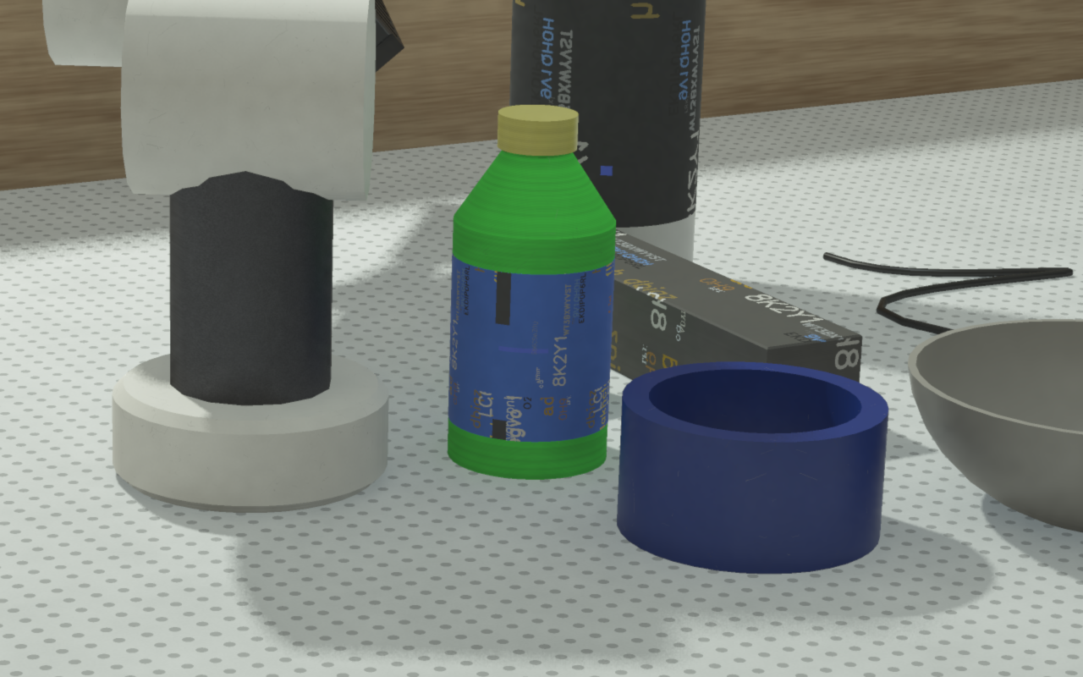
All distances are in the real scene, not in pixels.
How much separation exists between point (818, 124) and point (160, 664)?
901mm

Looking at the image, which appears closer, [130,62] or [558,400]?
[130,62]

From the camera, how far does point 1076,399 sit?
1129 millimetres

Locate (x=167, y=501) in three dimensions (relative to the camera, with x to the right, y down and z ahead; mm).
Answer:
(-136, 59, 1043)

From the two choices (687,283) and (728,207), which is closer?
(687,283)

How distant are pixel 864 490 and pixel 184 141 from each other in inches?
10.52

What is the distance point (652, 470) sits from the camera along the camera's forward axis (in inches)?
39.50

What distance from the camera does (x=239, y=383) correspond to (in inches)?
41.03

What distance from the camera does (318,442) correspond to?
103.5 centimetres

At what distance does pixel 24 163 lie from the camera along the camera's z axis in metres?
1.500

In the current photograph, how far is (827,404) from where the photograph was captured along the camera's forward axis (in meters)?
1.054

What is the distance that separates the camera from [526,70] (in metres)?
1.297

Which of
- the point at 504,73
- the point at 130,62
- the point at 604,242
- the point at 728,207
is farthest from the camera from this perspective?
the point at 504,73

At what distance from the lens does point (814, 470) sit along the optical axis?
0.988 meters

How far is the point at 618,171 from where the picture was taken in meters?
1.291

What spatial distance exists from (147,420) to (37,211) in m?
0.445

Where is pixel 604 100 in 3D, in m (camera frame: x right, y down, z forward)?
(0.028, -0.106, 1.281)

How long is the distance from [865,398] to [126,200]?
1.859 feet

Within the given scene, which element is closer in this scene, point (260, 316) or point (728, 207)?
point (260, 316)

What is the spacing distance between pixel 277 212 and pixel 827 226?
0.514 meters

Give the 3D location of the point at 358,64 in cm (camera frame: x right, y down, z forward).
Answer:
(-6.4, -9.5, 100.4)

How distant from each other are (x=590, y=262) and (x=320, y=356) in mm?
106

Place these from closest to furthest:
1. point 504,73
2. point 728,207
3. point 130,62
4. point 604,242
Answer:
point 130,62 → point 604,242 → point 728,207 → point 504,73
